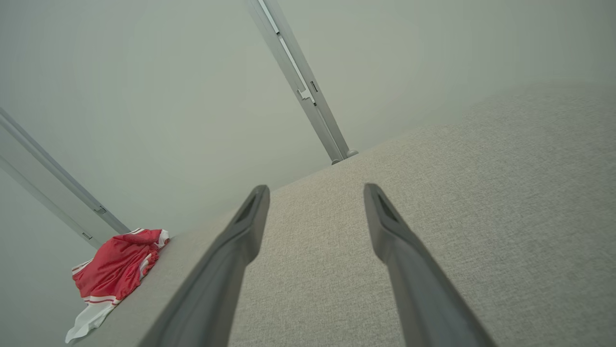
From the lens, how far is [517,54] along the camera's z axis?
24.66 inches

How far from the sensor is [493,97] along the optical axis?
429 mm

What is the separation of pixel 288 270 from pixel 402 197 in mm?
174

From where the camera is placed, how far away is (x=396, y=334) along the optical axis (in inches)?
7.63

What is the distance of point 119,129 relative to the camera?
0.83 metres

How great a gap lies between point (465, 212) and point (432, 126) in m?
0.24

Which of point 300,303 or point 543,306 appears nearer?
point 543,306

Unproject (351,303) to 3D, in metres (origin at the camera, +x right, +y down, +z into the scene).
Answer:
(0.043, 0.128, 0.232)

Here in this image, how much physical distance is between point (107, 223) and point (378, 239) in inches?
51.37

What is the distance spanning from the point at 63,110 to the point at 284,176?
81.5 cm

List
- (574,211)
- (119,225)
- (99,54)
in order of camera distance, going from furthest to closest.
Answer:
(119,225) → (99,54) → (574,211)

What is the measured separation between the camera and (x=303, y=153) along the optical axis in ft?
2.70

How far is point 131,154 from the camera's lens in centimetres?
87.3

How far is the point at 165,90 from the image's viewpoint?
0.75 metres

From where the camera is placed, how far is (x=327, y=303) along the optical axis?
0.798 feet

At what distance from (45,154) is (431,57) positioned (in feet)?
4.66

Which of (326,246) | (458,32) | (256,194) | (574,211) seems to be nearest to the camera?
(256,194)

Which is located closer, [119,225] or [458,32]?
[458,32]

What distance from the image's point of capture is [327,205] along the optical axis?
0.38 metres

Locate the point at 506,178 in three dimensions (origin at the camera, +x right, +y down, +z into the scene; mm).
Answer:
(220, 5, 257)

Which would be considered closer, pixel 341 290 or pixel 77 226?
pixel 341 290

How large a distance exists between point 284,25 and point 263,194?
0.69 metres

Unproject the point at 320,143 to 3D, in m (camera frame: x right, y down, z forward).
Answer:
(0.045, -0.099, 0.799)
